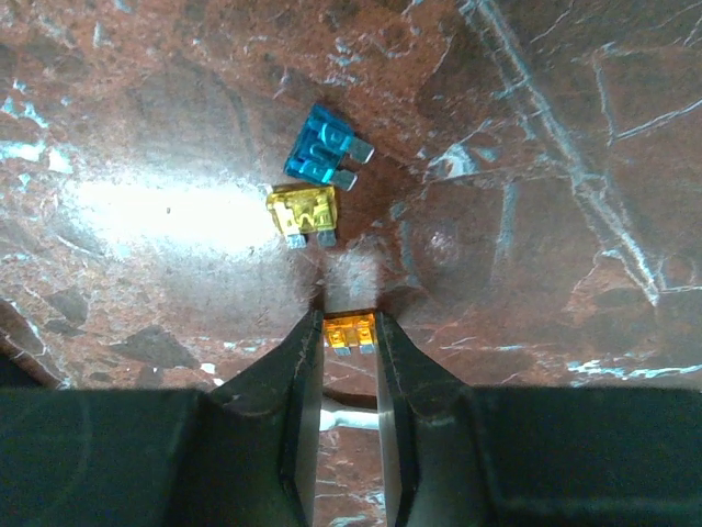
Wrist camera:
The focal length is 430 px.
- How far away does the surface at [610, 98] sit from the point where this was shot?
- about 104mm
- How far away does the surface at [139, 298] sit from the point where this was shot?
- about 144mm
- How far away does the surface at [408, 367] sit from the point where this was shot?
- about 92mm
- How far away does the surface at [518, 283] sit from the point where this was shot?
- about 140mm
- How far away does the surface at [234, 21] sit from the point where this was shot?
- about 94mm
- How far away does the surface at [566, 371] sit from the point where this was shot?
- about 166mm
